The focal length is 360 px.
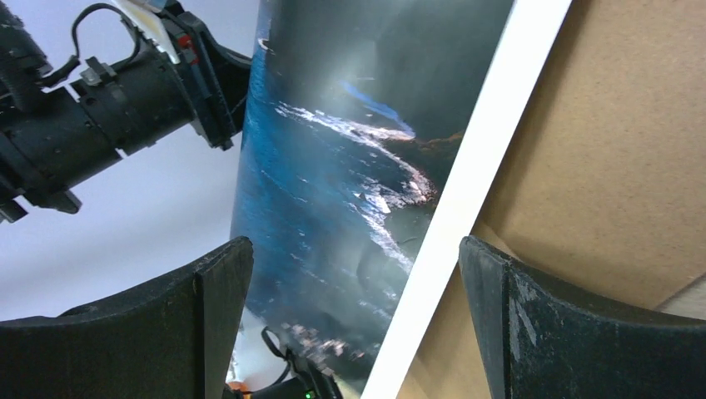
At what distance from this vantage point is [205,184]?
49.8 cm

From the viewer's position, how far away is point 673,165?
10.1 centimetres

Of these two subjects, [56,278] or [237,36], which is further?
[56,278]

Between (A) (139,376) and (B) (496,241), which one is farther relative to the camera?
(B) (496,241)

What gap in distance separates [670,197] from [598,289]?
0.039m

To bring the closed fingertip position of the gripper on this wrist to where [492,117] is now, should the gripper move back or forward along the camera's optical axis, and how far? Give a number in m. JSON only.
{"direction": "back", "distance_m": 0.023}

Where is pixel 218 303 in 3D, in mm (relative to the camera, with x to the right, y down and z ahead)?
(-44, 31, 112)

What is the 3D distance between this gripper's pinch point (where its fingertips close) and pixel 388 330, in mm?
59

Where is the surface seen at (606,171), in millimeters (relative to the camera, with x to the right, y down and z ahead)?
(81, -11, 117)

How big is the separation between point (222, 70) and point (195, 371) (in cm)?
23.5

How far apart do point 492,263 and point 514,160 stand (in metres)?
0.053

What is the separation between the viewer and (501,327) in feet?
0.350

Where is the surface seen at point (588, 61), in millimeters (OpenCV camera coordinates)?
(75, -47, 117)

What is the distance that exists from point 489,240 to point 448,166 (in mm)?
44

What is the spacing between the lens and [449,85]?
133mm

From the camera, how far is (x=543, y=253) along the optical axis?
140 millimetres

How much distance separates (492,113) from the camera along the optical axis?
12.6cm

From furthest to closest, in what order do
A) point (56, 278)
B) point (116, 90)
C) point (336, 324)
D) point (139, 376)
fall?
point (56, 278) > point (116, 90) > point (336, 324) > point (139, 376)

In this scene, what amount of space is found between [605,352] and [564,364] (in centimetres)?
1.4

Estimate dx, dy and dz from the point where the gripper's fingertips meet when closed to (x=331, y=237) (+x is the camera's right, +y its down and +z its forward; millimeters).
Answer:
(-13, 2, 43)

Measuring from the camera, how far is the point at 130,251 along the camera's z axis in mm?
510

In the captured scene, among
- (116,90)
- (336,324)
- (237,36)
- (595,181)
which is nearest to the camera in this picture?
(595,181)

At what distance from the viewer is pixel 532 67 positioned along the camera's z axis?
0.115 m

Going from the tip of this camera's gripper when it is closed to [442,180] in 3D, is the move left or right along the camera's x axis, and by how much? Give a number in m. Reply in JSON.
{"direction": "right", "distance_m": 0.035}

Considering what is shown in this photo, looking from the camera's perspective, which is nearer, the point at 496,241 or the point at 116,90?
the point at 496,241

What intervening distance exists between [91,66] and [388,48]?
202 millimetres

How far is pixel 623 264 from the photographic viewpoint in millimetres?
116
